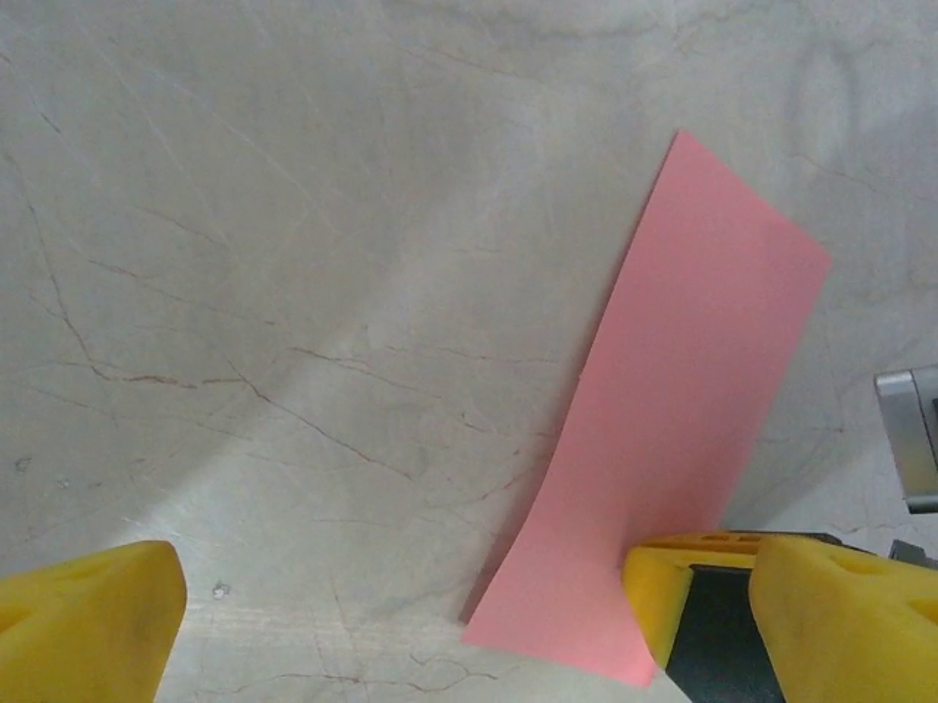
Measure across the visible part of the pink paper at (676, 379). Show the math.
Real size ~ 19.9 cm
Edges: (557, 661), (755, 195)
Size in the image = sqrt((755 - 557)**2 + (661 - 195)**2) = 506 px
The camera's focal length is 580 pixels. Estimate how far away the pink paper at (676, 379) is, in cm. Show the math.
Depth = focal length * real size / size in the image = 580 * 19.9 / 506 = 22.8 cm
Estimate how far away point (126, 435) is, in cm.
15.0
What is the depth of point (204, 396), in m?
0.157
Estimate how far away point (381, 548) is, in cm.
18.3
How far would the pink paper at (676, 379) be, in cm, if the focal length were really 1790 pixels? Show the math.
Depth = focal length * real size / size in the image = 1790 * 19.9 / 506 = 70.4 cm
